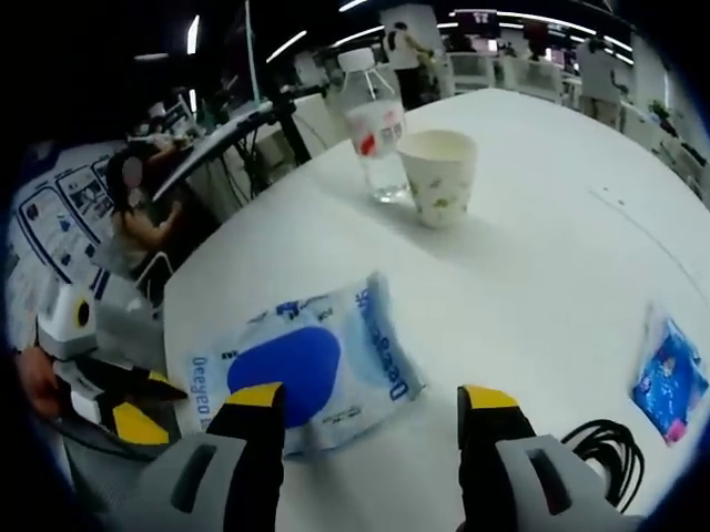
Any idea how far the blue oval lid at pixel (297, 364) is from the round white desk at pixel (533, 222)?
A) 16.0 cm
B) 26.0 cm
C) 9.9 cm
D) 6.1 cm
B
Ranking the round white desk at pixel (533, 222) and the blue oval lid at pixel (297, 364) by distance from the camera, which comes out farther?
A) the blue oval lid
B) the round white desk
B
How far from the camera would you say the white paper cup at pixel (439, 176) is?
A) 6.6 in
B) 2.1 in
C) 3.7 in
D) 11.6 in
A
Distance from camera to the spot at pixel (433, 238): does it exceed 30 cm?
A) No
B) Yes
A
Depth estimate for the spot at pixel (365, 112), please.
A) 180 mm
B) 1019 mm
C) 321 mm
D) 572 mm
A
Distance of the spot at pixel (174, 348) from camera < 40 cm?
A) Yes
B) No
A
